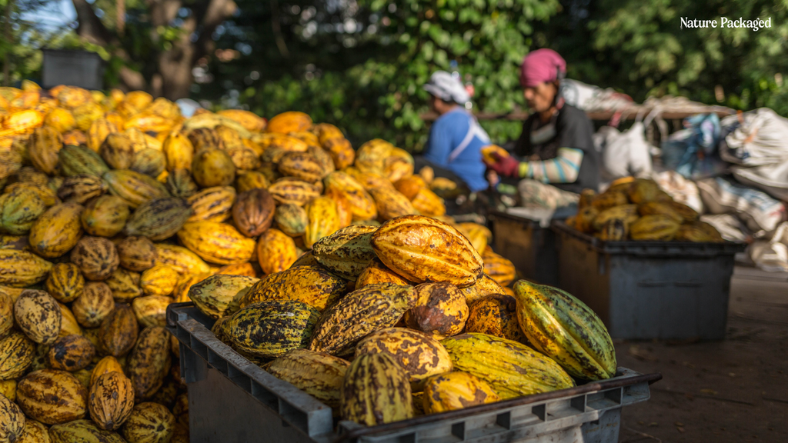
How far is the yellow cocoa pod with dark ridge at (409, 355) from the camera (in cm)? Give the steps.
Opposite edges: (376, 330), (450, 371)
Actual span ≈ 25.6 cm
Span in the image = sqrt((450 - 376)^2 + (371 - 330)^2) = 85 px
Focal length ≈ 500 px
Depth = focal length * actual span / span in the image = 500 * 25.6 / 85 = 150.6 cm
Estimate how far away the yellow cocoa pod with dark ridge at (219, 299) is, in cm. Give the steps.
Opposite edges: (200, 309), (257, 278)
Actual span ≈ 28.7 cm
Span in the image = sqrt((257 - 200)^2 + (309 - 278)^2) = 65 px
Depth = focal length * actual span / span in the image = 500 * 28.7 / 65 = 220.8 cm
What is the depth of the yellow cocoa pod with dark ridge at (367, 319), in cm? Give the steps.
Opposite edges: (310, 349), (411, 285)
Actual span ≈ 39.8 cm
Span in the image = sqrt((411 - 310)^2 + (349 - 285)^2) = 120 px
Depth = focal length * actual span / span in the image = 500 * 39.8 / 120 = 165.8 cm
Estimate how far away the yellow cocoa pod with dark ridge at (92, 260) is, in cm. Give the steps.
Opposite edges: (70, 258), (119, 258)
Actual span ≈ 25.7 cm
Span in the image = 119 - 70 = 49 px
Depth = focal length * actual span / span in the image = 500 * 25.7 / 49 = 262.2 cm
